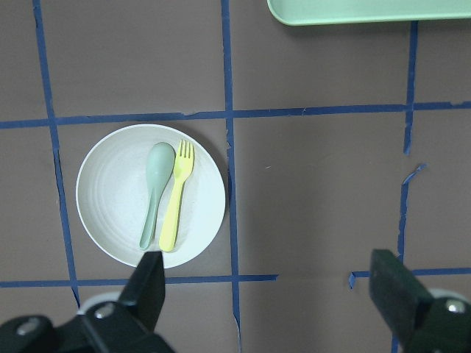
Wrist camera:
Query: Move the end effector until it points at the fork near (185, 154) — how far in each direction, sideways and vertical?
Result: 9 cm left and 0 cm up
Query: how far ahead along the gripper direction is the plate near (112, 198)
Result: 31 cm
Query: How far is the plate near (112, 198) displaced sideways from the gripper fingers?
Result: 20 cm left
Query: What depth does the camera see the fork at?
Result: 46 cm
